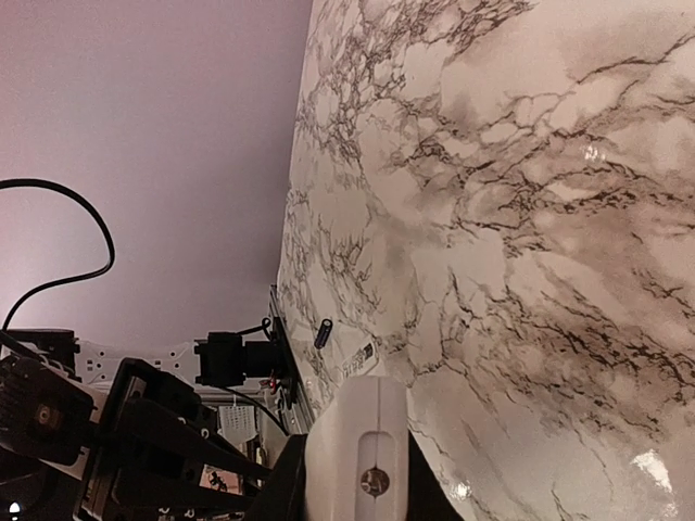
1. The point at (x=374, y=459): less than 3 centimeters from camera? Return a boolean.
false
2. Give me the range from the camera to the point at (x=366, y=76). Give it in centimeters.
Maybe 30.6 centimeters.
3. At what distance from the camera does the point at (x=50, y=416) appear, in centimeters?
About 10.6 centimeters from the camera.
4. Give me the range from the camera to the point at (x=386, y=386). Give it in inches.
About 2.9 inches from the camera.
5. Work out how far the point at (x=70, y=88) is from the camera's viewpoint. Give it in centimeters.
The camera is 55.0 centimeters from the point at (x=70, y=88).
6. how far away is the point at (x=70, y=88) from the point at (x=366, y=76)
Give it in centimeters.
It comes to 62.6 centimeters.
